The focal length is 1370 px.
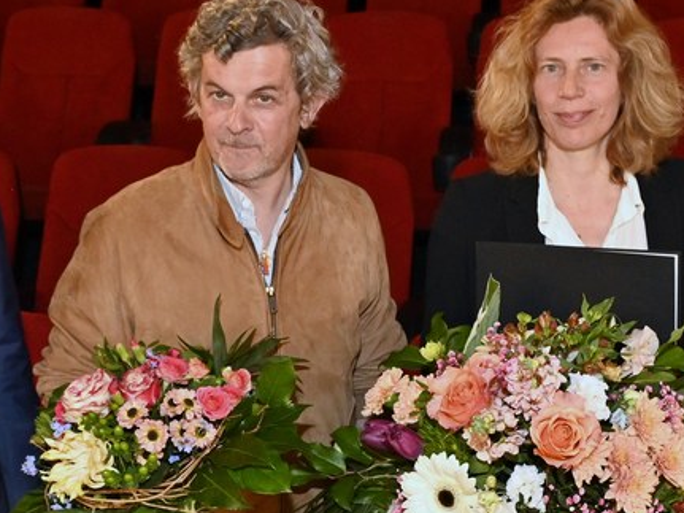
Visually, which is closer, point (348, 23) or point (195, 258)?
point (195, 258)

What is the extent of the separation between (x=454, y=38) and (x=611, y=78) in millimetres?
2851

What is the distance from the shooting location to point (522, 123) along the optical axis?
6.77ft

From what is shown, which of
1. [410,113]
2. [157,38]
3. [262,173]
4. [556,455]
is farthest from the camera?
[157,38]

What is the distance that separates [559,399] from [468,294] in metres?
0.44

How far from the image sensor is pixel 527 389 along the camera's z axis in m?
1.58

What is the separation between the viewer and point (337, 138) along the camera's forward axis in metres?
4.14

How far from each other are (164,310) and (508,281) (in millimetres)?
476

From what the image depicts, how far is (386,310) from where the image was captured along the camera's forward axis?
2.04m

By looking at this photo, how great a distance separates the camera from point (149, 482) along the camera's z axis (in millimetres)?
1633

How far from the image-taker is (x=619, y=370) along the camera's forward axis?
1649 millimetres

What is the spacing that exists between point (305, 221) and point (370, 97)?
223cm

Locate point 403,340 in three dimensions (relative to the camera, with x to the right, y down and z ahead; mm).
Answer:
(94, 127, 2057)

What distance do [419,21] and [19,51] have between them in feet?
4.15

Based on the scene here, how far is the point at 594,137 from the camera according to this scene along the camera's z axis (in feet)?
6.55

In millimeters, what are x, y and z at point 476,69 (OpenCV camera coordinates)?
(438, -604, 4450)

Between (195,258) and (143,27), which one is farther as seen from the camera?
(143,27)

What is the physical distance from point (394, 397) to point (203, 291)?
1.19 feet

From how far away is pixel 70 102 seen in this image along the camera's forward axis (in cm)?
432

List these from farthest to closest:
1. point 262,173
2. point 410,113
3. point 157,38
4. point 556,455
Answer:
point 157,38
point 410,113
point 262,173
point 556,455

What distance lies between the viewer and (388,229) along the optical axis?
10.6ft

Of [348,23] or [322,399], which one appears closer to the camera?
[322,399]

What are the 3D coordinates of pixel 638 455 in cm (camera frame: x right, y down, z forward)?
(34, 23, 156)
